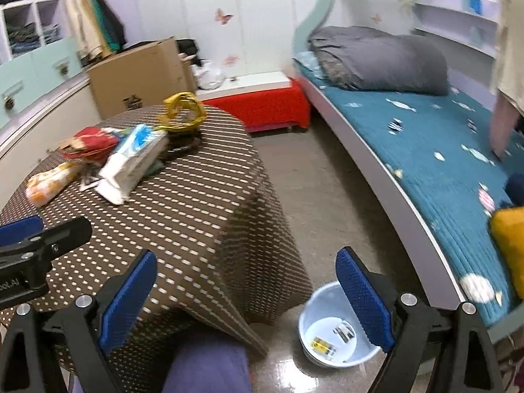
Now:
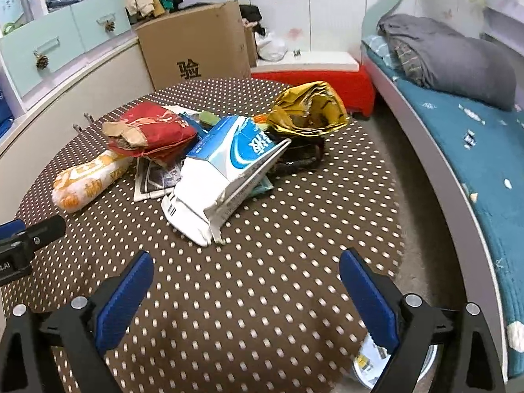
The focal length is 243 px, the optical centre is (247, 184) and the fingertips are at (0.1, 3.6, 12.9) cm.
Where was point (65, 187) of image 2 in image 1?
[35, 186]
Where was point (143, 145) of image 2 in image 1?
[83, 149]
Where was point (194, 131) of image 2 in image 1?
[117, 140]
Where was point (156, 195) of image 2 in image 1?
[95, 184]
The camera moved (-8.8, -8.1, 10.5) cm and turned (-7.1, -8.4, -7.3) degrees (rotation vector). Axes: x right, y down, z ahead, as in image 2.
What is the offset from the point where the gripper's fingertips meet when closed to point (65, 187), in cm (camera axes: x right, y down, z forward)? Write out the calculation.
Match in image 1: (35, 186)
Lens distortion: too large to triangulate
Depth: about 22.4 cm
Right of the camera: about -21.1 cm
Down from the camera: about 0.4 cm
From the fingertips = (right, down, depth) - fingertips = (-21.1, 0.4, 22.4) - (0.1, 3.6, 12.9) = (-21.2, -3.2, 9.5) cm
Between the fingers? no
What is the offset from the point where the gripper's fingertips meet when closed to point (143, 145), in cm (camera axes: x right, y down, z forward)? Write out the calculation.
Match in image 1: (83, 149)
Lens distortion: too large to triangulate
Depth: about 21.0 cm
Right of the camera: about -9.6 cm
Down from the camera: about -3.6 cm
From the fingertips = (right, down, depth) - fingertips = (-9.6, -3.6, 21.0) - (0.1, 3.6, 12.9) = (-9.7, -7.2, 8.1) cm
Between the fingers? no
